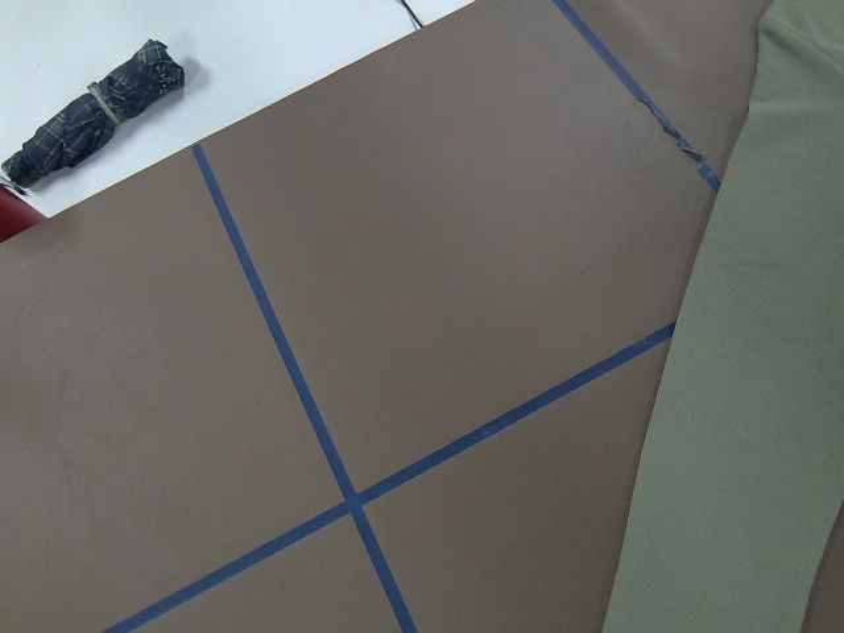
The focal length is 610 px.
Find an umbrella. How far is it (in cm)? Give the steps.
Location: (83, 125)
Edge pixels: (11, 180), (171, 59)
Span in pixels = √((171 - 11)² + (180 - 59)²) = 201 px
True span ≈ 24.3 cm
Distance from the camera = focal length · true span / span in pixels = 610 · 24.3 / 201 = 73.7 cm
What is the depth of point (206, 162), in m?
0.620
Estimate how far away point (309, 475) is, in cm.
49.6
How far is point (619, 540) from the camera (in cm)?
45.0
